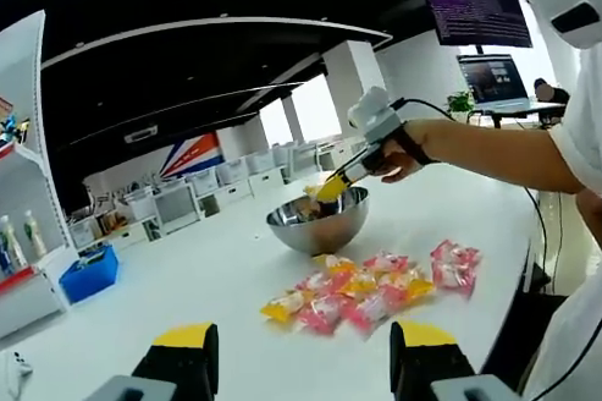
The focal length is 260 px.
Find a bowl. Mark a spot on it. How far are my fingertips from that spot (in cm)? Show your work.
Where the fingertips would meet: pixel (297, 301), depth ≈ 12.4 cm
Bowl: pixel (305, 234), depth ≈ 40.7 cm
Forward = object depth - fingertip depth = 40.7 - 12.4 = 28.3 cm
Right of the fingertips ≈ 0.8 cm
Down from the fingertips ≈ 0.0 cm
Distance = √(forward² + right² + down²) = √(28.3² + 0.8² + 0.0²) = 28.3 cm
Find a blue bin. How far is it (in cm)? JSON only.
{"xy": [101, 278], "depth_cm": 58.4}
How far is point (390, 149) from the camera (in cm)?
37.2
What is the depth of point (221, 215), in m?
1.148
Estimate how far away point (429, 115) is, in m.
4.277
